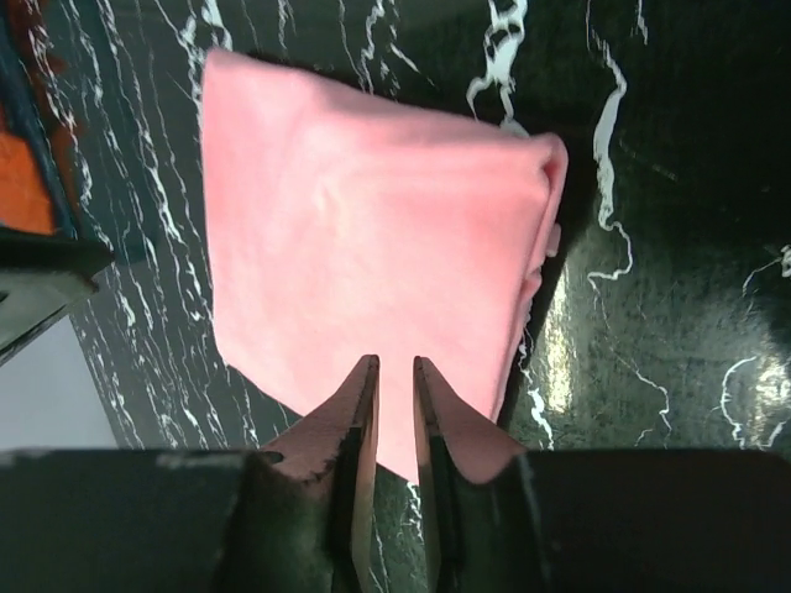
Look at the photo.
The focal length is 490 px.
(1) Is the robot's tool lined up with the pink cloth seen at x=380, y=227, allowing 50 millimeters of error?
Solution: yep
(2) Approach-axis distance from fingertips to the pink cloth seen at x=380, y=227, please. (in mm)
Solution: 85 millimeters
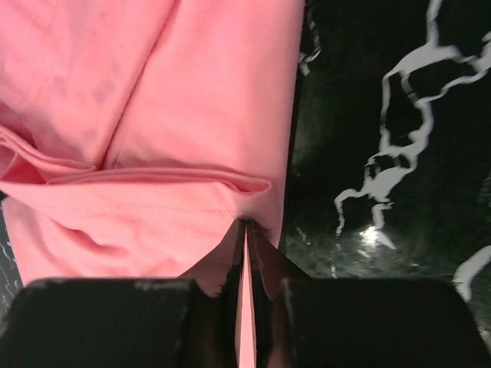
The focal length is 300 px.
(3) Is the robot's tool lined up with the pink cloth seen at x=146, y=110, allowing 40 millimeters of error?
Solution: nope
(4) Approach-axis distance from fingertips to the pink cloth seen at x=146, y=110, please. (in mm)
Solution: 43 millimeters
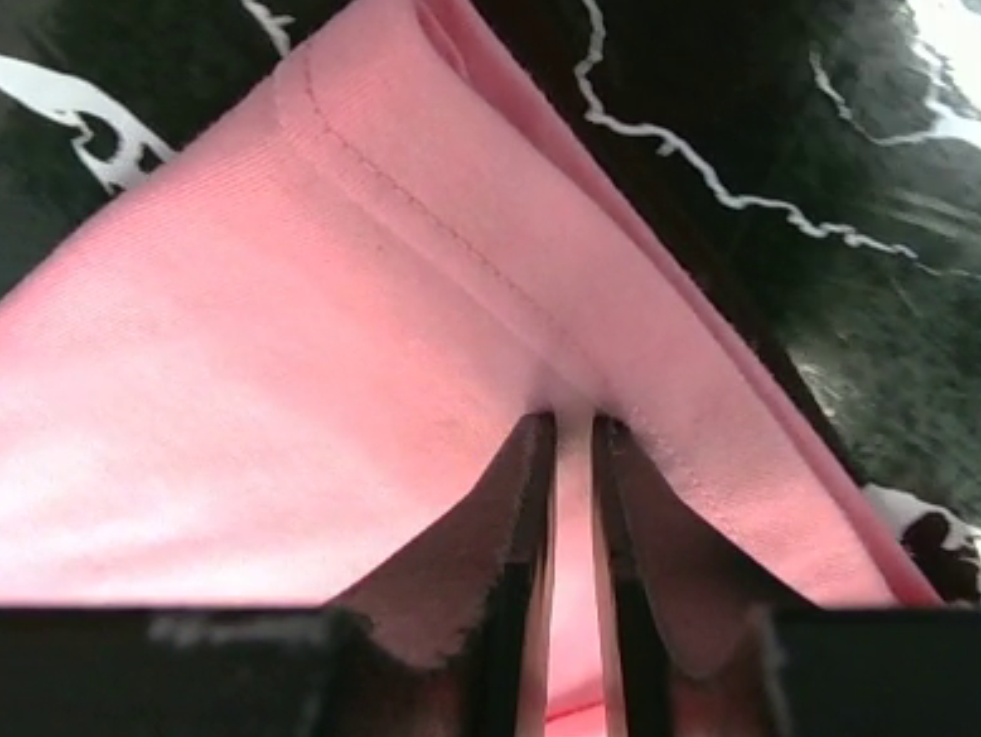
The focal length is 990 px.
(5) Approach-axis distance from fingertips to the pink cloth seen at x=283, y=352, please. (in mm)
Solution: 8 millimeters
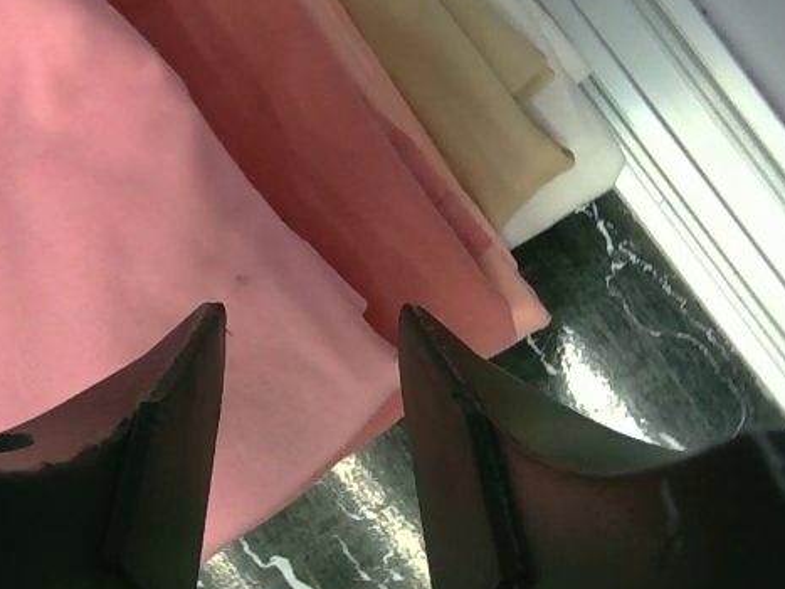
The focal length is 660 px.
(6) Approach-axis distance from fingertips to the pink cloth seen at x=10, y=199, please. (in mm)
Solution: 28 millimeters
